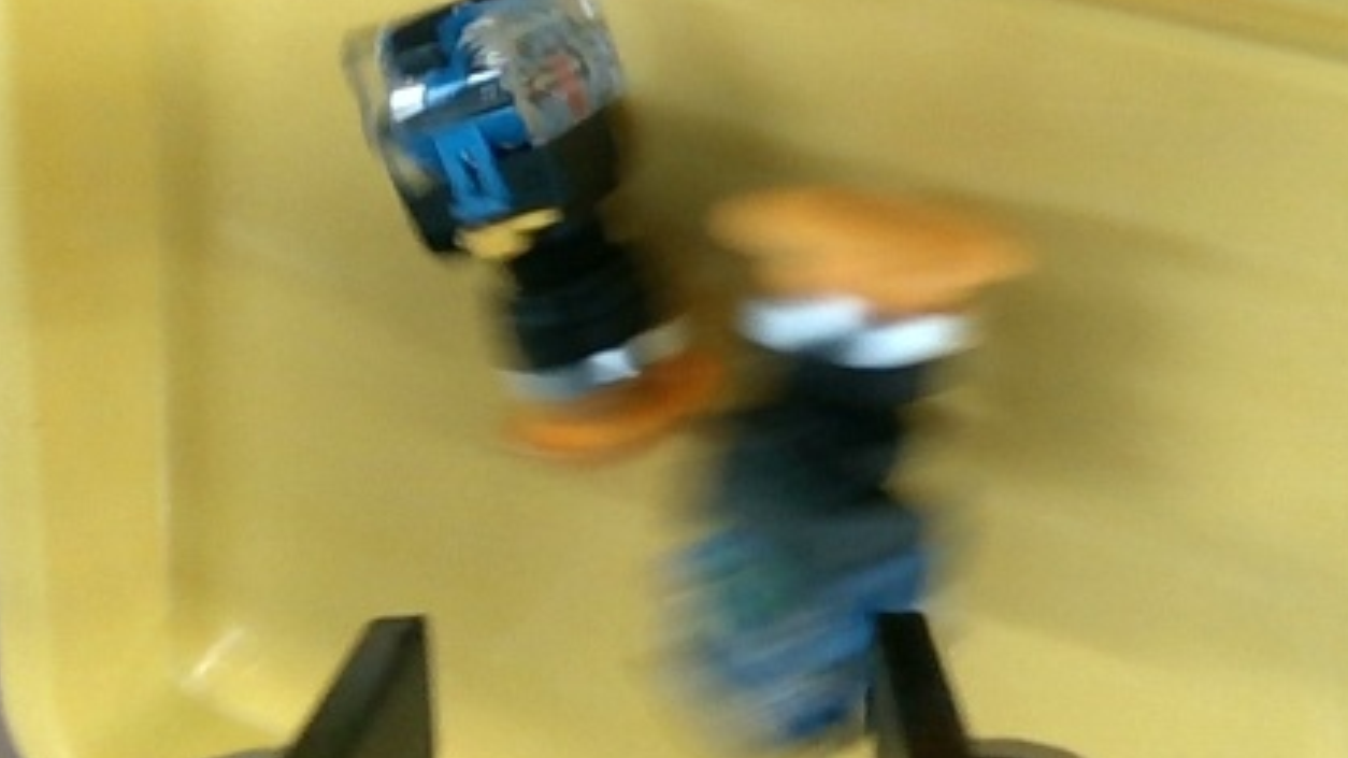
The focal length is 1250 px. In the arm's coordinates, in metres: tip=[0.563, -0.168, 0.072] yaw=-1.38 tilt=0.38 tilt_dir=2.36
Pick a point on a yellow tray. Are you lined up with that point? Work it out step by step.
Yellow tray: pixel (1343, 466)
Going straight down, the gripper lands at: (693, 589)
Offset right in the picture ≈ 0.092 m
Offset up in the picture ≈ 0.005 m
Picture right, in the arm's axes = (cos(yaw), sin(yaw)) = (cos(-1.38), sin(-1.38)) = (0.190, -0.982)
Picture up, in the arm's axes = (-sin(yaw), cos(yaw)) = (0.982, 0.190)
Move = offset right * picture right + offset up * picture up = 0.092 * (0.190, -0.982) + 0.005 * (0.982, 0.190) = (0.022, -0.089) m
Target = tip + move = (0.563, -0.168) + (0.022, -0.089) = (0.585, -0.257) m
Length of the move = sqrt(0.022^2 + (-0.089)^2) = 0.092 m
Lined up (within 0.02 m)? 0.092 >= 0.02, so no
